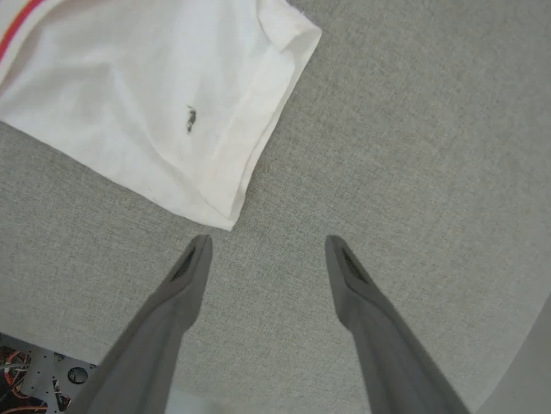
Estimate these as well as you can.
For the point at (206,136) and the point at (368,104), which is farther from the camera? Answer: The point at (368,104).
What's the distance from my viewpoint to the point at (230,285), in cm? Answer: 18.0 centimetres.
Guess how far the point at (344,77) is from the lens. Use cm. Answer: 17.2 centimetres.
